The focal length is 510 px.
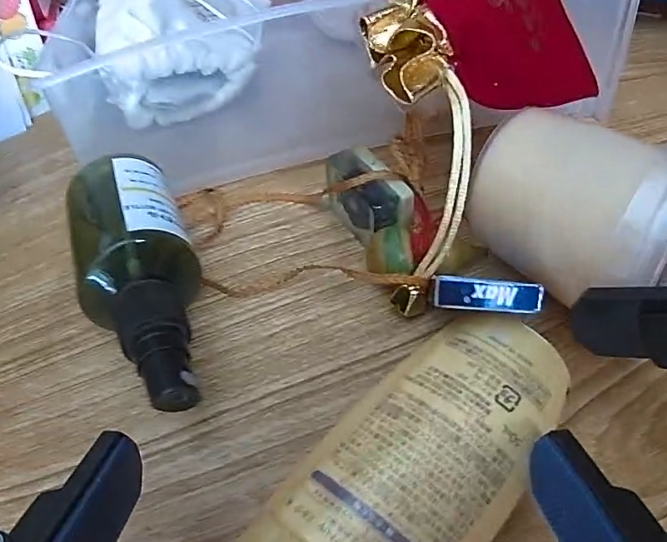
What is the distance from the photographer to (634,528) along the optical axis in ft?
0.217

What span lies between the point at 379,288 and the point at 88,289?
0.311ft

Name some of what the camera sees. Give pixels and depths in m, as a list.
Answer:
- small blue box (492, 295): 0.128 m

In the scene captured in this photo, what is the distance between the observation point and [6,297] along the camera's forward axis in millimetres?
183

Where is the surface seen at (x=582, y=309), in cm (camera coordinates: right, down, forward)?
(6.0, 0.9, 11.4)

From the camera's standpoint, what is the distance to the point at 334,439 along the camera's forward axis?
118 mm

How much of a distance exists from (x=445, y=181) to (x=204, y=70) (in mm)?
104

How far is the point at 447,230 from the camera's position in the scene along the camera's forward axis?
15.7cm

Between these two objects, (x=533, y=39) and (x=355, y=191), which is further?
(x=355, y=191)

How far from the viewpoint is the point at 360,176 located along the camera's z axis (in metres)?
0.177

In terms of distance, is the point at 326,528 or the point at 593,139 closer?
the point at 326,528

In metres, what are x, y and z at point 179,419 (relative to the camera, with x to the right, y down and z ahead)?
(-0.047, 0.045, 0.146)

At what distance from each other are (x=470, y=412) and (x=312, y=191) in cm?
12.2

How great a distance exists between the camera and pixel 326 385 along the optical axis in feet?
0.497

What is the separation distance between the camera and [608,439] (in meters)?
0.131

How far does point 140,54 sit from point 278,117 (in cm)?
6.1

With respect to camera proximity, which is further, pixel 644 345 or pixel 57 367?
pixel 57 367

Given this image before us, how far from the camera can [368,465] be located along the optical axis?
0.108 m
